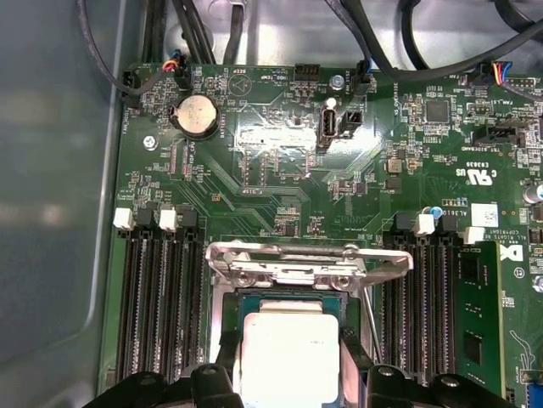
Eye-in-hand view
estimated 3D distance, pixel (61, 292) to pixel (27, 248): 2.8 centimeters
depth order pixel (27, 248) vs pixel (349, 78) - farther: Pixel (349, 78)
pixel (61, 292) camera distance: 13.3 centimeters
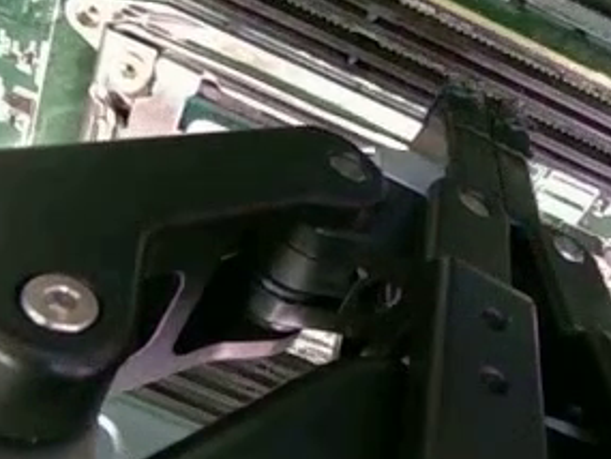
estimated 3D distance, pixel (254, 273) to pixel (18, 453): 4.1 centimeters
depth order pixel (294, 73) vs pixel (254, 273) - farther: Pixel (294, 73)
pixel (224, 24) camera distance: 17.4 centimeters
